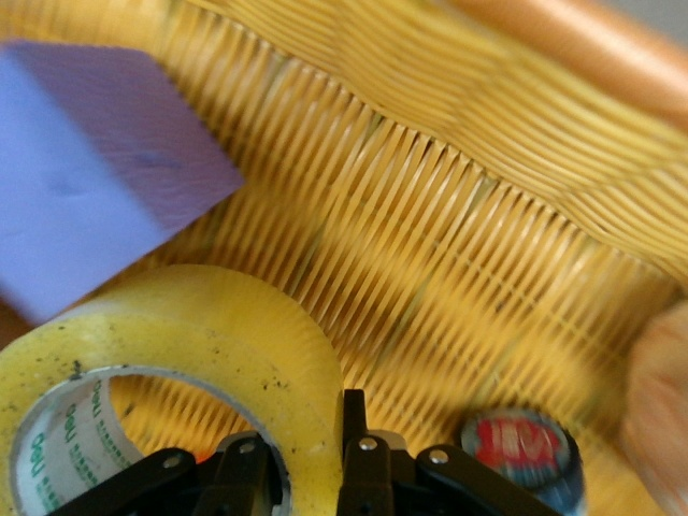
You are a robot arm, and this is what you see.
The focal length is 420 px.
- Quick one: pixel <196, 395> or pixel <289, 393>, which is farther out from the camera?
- pixel <196, 395>
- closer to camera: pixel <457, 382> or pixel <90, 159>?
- pixel <90, 159>
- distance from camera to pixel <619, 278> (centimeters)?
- 15.3 cm
